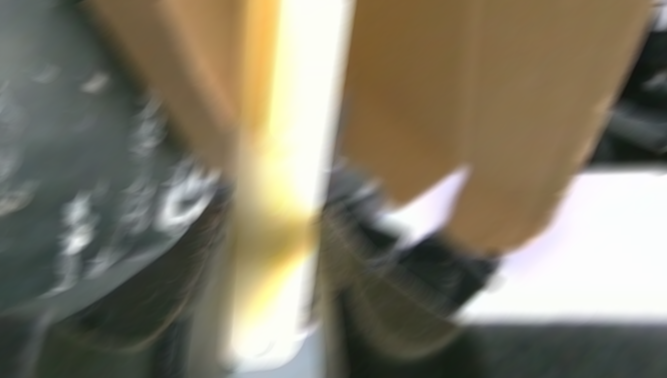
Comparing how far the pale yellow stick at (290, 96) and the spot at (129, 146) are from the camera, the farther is the spot at (129, 146).
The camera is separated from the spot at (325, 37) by 11.8 cm.
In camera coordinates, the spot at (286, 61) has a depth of 11.8 cm.
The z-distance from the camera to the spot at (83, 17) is 20.2 cm.
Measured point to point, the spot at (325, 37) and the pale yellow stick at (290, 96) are 1.5 cm apart.
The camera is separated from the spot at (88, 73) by 21.3 cm.
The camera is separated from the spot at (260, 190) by 13.3 cm.
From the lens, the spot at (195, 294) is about 8.6 cm away.
